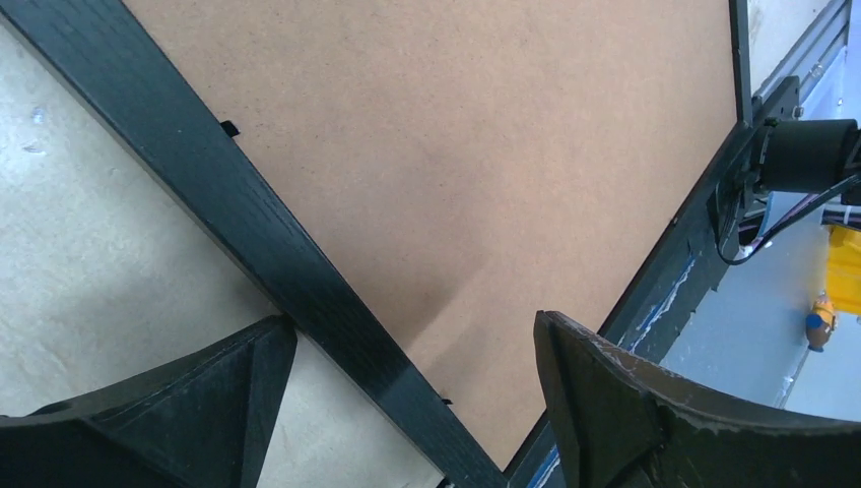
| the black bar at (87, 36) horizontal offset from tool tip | 6.2 cm left. |
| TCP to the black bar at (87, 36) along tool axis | 0.8 cm. |
